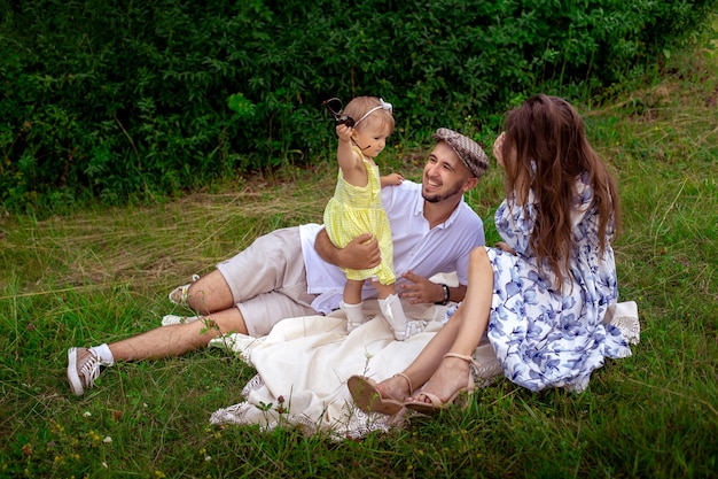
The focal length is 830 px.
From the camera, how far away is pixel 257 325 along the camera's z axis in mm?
4227

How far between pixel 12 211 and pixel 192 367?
109 inches

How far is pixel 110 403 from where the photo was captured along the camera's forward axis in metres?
3.67

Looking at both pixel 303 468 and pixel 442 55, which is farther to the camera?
pixel 442 55

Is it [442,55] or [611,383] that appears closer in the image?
[611,383]

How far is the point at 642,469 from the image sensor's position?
2.87 meters

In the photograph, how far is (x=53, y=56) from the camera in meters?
6.02

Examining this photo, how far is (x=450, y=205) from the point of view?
4.12m

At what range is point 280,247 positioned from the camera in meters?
4.36

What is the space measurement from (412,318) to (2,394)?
1988 mm

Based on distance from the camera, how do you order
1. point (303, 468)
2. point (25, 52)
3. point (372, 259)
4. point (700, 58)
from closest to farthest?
point (303, 468)
point (372, 259)
point (25, 52)
point (700, 58)

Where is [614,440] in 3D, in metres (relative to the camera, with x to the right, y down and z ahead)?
(0.92, 0.72, 3.00)

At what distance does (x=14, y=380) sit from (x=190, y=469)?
3.94ft

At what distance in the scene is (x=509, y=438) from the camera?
317cm

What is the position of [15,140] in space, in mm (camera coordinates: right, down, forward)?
(-2488, -715, 6035)

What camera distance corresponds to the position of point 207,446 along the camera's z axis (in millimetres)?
3316

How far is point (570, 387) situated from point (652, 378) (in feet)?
1.08

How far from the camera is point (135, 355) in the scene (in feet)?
13.0

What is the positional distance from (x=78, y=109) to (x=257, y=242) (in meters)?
2.45

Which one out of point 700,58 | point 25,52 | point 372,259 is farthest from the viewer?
point 700,58

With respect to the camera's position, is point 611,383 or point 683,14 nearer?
point 611,383

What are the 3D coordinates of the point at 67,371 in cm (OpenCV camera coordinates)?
(-136, 61, 388)

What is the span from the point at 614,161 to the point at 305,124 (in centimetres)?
227
